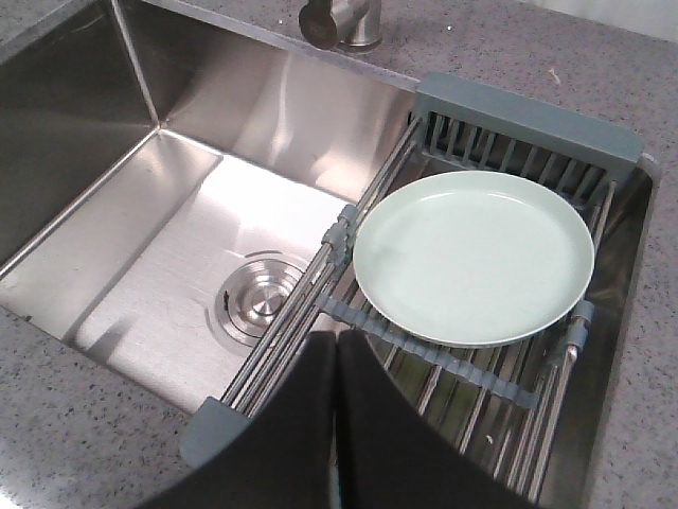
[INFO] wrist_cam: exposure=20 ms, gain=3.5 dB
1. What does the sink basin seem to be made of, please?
Metal, likely stainless steel
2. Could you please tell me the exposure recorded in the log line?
20 ms
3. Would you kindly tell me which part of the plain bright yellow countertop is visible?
The countertop isn't plain bright yellow; it is a speckled greyish colour.
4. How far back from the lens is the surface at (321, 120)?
About 57.5 cm.
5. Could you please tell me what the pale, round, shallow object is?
A plate
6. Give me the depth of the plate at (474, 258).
About 43.4 cm.
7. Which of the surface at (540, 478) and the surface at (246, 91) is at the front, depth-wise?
The surface at (540, 478).
